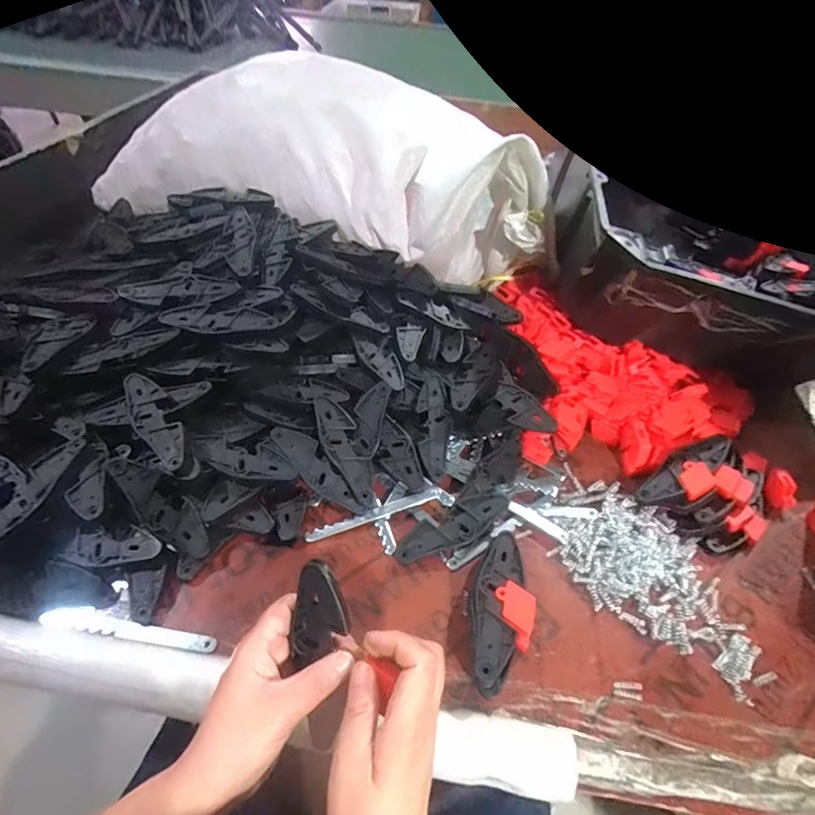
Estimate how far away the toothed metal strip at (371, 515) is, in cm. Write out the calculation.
Edge pixels: (304, 536), (453, 496)
True size ≈ 16.1 cm
Size in pixels = sqrt((453 - 304)^2 + (536 - 496)^2) = 154 px
Focal length ≈ 430 px
Depth = focal length * true size / size in pixels = 430 * 16.1 / 154 = 45.0 cm
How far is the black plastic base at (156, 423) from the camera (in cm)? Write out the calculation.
Edge pixels: (131, 373), (179, 470)
True size ≈ 10.6 cm
Size in pixels = sqrt((179 - 131)^2 + (470 - 373)^2) = 108 px
Depth = focal length * true size / size in pixels = 430 * 10.6 / 108 = 42.2 cm
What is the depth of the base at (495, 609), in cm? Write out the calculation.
Edge pixels: (491, 539), (501, 689)
True size ≈ 13.5 cm
Size in pixels = sqrt((501 - 491)^2 + (689 - 539)^2) = 150 px
Depth = focal length * true size / size in pixels = 430 * 13.5 / 150 = 38.7 cm
